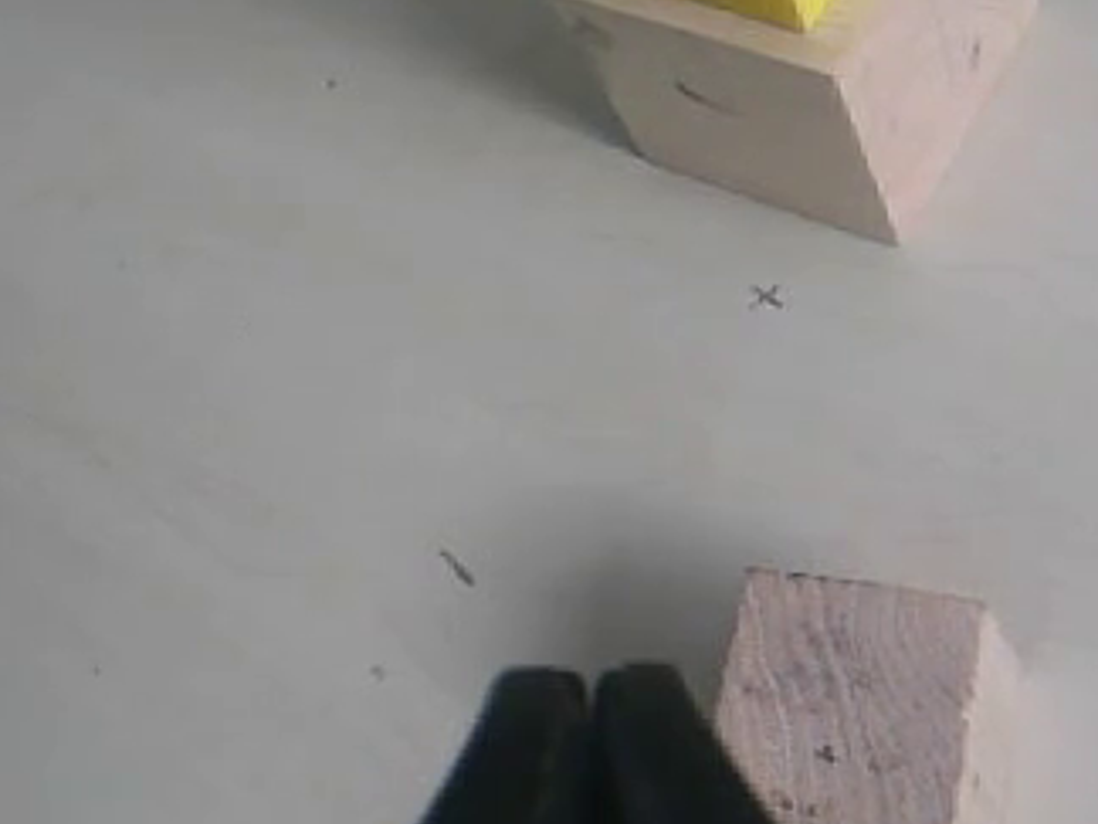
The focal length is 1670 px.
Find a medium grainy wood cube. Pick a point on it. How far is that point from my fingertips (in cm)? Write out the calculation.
Where the fingertips would meet: at (593, 795), depth ≈ 12.0 cm
Medium grainy wood cube: at (872, 696), depth ≈ 32.6 cm
Ahead = object depth - fingertip depth = 32.6 - 12.0 = 20.6 cm
Right of the fingertips ≈ 5.7 cm
Down from the fingertips ≈ 3.8 cm
Total distance = √(ahead² + right² + down²) = √(20.6² + 5.7² + 3.8²) = 21.7 cm
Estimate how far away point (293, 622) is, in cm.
44.4
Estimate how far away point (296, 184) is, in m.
0.516
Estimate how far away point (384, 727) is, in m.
0.419
